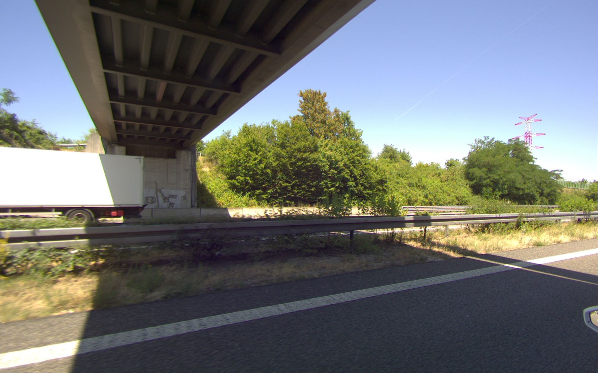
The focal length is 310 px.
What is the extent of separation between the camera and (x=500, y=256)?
7062 mm

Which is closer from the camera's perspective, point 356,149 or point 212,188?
point 212,188

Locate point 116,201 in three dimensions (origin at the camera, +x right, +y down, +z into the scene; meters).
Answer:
(-9.27, 0.62, 15.40)

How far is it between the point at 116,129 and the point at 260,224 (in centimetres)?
1868

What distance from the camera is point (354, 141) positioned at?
125 ft

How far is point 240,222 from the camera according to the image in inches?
251

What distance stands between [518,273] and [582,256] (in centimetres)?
309

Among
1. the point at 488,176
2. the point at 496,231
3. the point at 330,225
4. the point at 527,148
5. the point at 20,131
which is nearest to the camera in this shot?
the point at 330,225

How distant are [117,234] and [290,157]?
27144mm

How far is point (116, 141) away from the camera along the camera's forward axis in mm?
24573

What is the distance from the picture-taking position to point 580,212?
1457cm

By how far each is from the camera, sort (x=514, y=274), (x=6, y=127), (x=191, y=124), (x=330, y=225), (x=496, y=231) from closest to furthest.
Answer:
1. (x=514, y=274)
2. (x=330, y=225)
3. (x=496, y=231)
4. (x=191, y=124)
5. (x=6, y=127)

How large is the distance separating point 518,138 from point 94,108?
6626 centimetres

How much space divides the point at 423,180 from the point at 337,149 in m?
15.1

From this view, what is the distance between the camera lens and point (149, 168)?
638 inches

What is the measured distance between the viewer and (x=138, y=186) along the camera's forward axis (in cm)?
1591

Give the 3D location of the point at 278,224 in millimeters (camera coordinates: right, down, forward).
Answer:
(-506, 774, 6898)

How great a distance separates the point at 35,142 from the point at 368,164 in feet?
109

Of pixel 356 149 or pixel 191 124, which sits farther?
pixel 356 149

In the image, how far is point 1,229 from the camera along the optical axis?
4.54 m

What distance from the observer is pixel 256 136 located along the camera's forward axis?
31250 mm

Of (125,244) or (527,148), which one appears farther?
(527,148)

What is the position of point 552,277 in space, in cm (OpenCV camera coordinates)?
(447, 152, 545)
